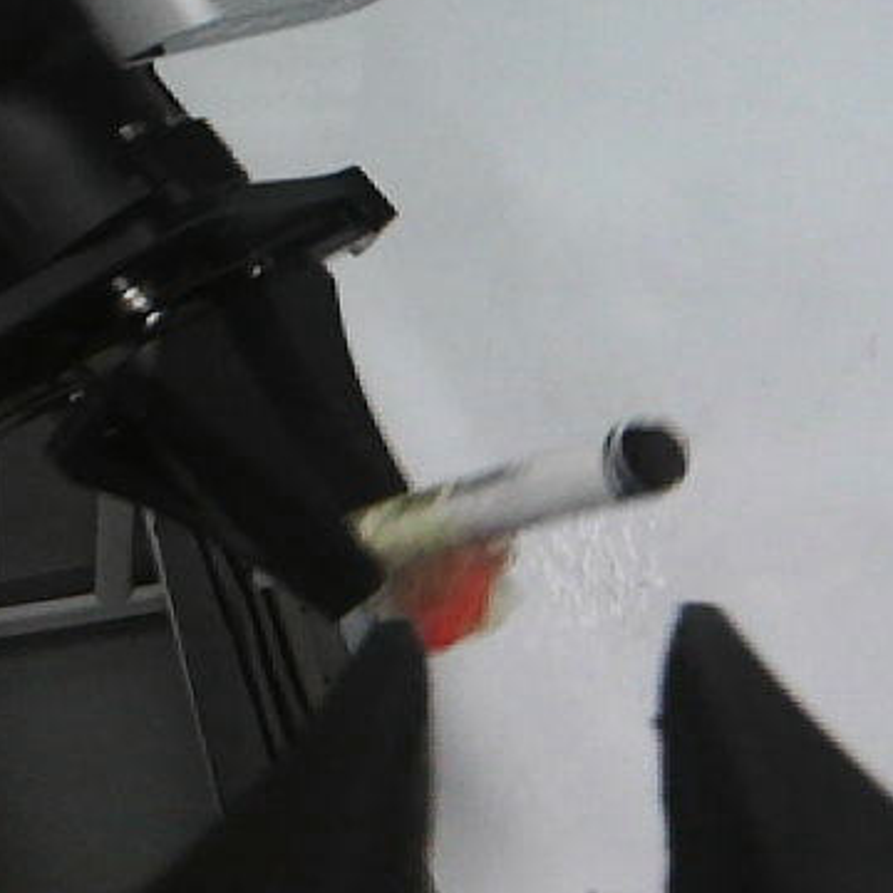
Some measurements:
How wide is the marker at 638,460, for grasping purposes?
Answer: 14 mm
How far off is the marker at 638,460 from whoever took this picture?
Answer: 239 mm
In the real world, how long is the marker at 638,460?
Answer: 73 mm
